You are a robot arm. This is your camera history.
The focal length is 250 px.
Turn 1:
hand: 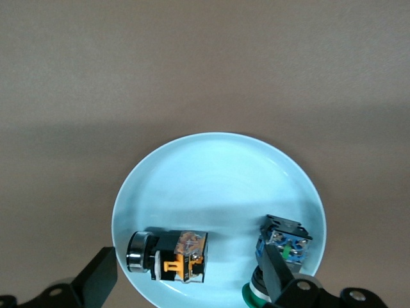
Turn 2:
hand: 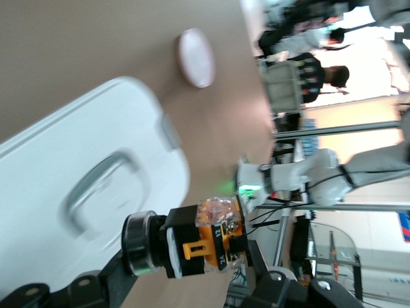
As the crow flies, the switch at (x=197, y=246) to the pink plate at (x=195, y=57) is 75.1 centimeters.
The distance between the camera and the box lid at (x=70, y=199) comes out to 28.4 centimeters.
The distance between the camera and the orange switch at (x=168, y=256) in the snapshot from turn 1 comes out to 20.4 centimeters.
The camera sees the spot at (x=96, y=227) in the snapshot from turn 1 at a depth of 24.1 centimeters.
